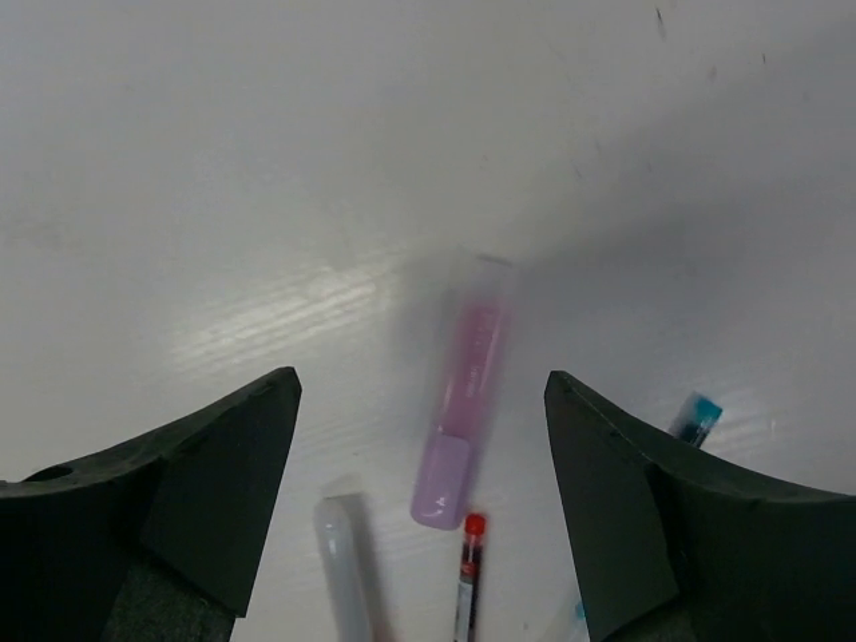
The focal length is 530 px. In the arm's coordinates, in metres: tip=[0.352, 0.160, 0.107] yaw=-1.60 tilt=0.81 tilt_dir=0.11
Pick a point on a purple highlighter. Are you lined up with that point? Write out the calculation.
Purple highlighter: at (452, 448)
Going straight down, the gripper lands at: (454, 347)
Error right in the picture ≈ -0.001 m
Error up in the picture ≈ -0.046 m
Picture right, in the arm's axes = (cos(yaw), sin(yaw)) = (cos(-1.60), sin(-1.60)) = (-0.029, -1.000)
Picture up, in the arm's axes = (-sin(yaw), cos(yaw)) = (1.000, -0.029)
Move = error right * picture right + error up * picture up = -0.001 * (-0.029, -1.000) + (-0.046) * (1.000, -0.029) = (-0.046, 0.002) m
New position = tip + move = (0.352, 0.160) + (-0.046, 0.002) = (0.306, 0.162) m
Distance to move = sqrt((-0.046)^2 + 0.002^2) = 0.046 m
Lined up (within 0.02 m)? 0.046 >= 0.02, so no
